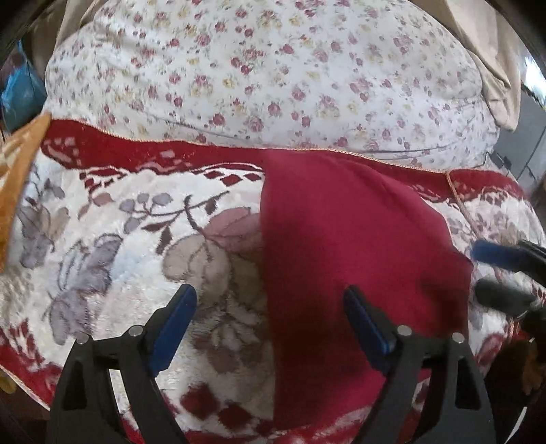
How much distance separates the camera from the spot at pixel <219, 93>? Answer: ~0.346 metres.
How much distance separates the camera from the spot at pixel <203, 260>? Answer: ~0.195 metres.
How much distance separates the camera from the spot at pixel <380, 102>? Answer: ~0.375 metres.
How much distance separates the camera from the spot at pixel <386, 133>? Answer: ~0.399 metres.
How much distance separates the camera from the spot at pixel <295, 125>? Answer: ~0.388 metres.
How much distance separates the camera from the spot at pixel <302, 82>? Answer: ~0.349 metres.
